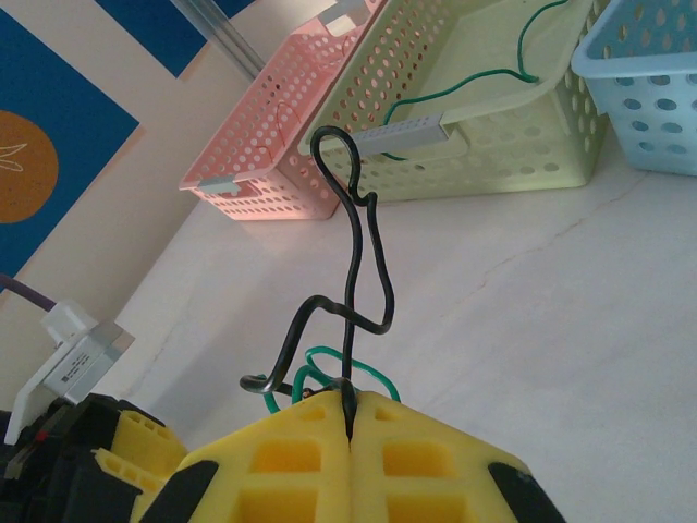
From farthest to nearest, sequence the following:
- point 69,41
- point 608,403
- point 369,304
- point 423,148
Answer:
point 69,41
point 369,304
point 423,148
point 608,403

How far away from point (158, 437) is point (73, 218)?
513mm

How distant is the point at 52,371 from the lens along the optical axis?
240 mm

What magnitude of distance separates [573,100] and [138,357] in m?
0.51

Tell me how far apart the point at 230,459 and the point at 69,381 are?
0.23m

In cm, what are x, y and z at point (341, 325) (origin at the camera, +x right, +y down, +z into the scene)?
(-0.4, 4.8, 32.4)

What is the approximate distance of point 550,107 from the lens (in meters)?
0.21

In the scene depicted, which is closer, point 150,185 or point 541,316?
point 541,316

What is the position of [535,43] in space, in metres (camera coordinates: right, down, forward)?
(0.162, -0.188, 0.365)

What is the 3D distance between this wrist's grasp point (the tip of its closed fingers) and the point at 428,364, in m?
0.17

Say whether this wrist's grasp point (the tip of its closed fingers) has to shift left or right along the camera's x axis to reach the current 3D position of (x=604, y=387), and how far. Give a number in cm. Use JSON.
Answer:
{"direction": "right", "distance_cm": 11.6}

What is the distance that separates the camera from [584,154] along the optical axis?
0.24m

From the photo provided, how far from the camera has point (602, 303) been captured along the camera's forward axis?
213 mm

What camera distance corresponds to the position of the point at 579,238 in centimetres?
24.1

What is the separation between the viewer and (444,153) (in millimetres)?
273

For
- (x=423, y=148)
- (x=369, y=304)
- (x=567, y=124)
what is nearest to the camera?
(x=567, y=124)

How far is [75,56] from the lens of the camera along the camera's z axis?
0.66 m

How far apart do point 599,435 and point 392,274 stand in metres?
0.17

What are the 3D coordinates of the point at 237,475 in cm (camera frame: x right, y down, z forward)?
(-1.6, 3.1, 6.1)

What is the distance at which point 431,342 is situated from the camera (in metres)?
0.26

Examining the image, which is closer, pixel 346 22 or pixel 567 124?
pixel 567 124

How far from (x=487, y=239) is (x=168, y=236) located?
2.111ft

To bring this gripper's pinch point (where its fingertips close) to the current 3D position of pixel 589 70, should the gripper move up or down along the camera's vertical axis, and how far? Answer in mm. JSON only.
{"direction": "up", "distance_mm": 121}

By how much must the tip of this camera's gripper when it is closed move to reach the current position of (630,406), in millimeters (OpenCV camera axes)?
(120, 29, 88)

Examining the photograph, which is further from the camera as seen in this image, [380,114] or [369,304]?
[380,114]

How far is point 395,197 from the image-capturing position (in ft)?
1.17

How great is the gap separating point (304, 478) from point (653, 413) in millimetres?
179
